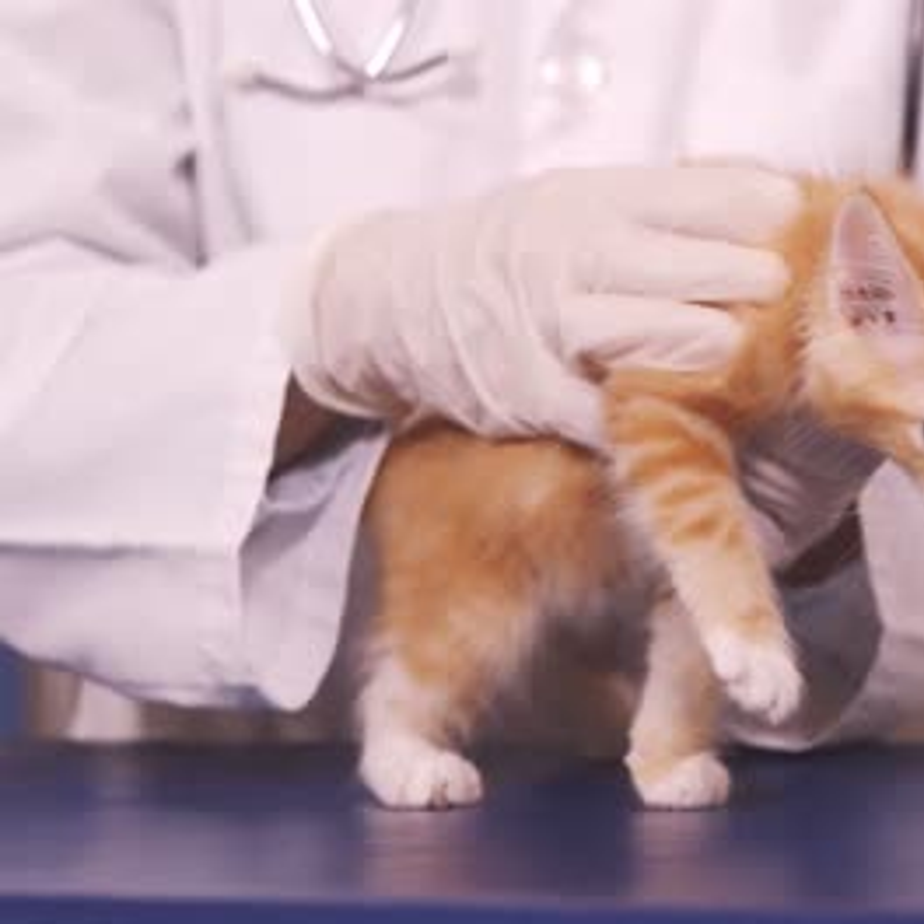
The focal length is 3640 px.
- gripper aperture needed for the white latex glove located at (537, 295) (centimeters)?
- 8.6 cm
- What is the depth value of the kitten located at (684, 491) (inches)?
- 44.9 in
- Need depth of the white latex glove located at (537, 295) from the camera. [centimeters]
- 120.2 cm
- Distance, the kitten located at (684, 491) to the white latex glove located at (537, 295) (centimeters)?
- 10.3 cm
